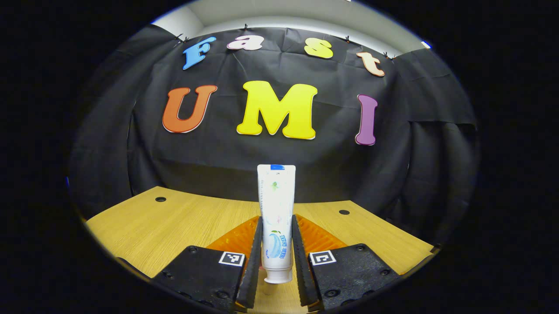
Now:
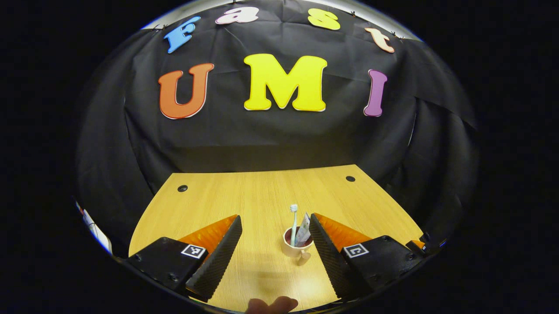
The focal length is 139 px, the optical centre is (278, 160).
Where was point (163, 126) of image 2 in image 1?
[160, 136]
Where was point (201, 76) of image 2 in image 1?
[204, 96]
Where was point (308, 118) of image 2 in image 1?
[297, 146]
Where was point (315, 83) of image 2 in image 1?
[305, 110]
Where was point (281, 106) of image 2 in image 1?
[271, 132]
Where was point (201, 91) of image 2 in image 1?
[201, 110]
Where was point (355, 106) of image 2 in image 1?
[346, 134]
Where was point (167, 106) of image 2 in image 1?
[168, 119]
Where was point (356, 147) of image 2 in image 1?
[349, 178]
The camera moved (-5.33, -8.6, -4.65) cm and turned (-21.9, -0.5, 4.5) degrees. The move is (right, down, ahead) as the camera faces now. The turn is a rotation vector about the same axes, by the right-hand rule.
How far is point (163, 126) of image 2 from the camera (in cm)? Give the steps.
Match in image 1: (160, 136)
Lens distortion: too large to triangulate
Depth by eye ~ 48.4 cm
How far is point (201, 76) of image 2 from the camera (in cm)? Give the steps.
Match in image 1: (204, 96)
Lens distortion: too large to triangulate
Depth by eye ~ 41.3 cm
